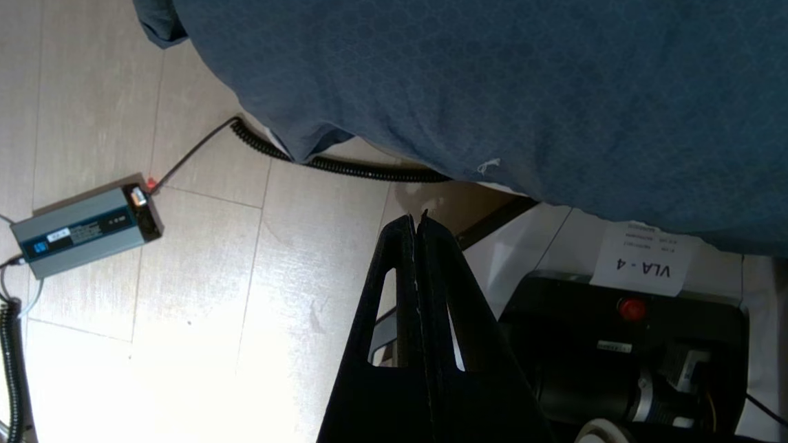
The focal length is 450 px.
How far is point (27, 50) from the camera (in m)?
0.706
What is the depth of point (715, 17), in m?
0.148
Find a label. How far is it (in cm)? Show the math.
Location: (643, 263)
Edges: (600, 250), (687, 271)
Size in pixels = √((687 − 600)² + (271 − 250)²) = 89 px
Actual size ≈ 9.8 cm
Distance from the camera = focal length × actual size / size in pixels = 450 × 9.8 / 89 = 49.6 cm
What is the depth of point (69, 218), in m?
0.757
